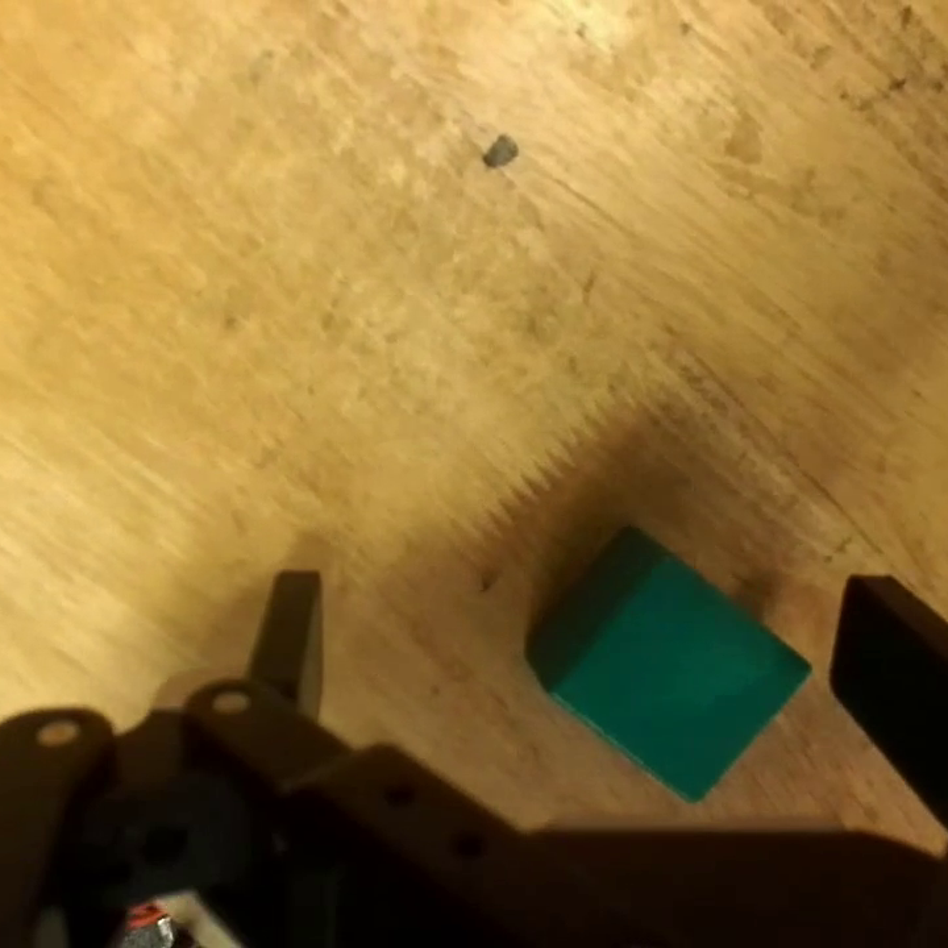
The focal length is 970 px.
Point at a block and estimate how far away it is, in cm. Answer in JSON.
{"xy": [677, 672], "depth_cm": 16.1}
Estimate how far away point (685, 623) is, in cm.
16.0
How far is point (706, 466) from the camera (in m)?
0.18
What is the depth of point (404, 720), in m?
0.19
